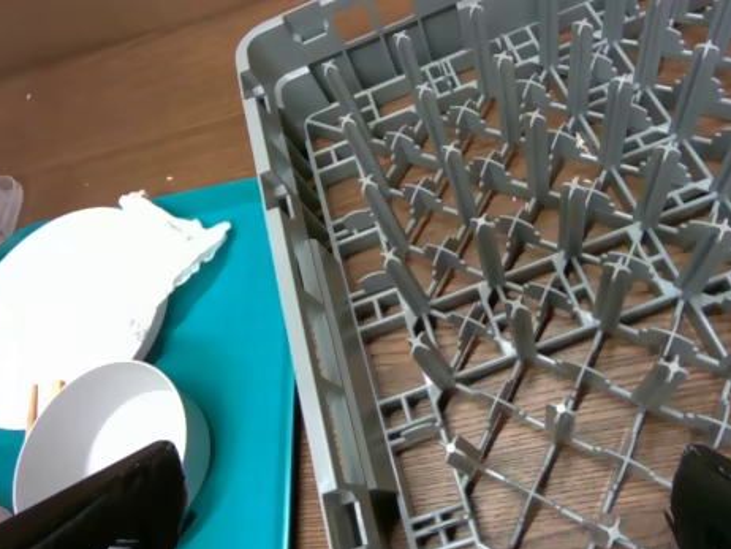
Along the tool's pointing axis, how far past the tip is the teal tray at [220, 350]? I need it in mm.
Something like 252 millimetres.

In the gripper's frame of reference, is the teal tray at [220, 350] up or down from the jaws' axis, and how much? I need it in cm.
It's 13.3 centimetres down in the gripper's frame.

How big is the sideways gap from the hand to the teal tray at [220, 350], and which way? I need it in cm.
Probably 15.4 centimetres to the left.

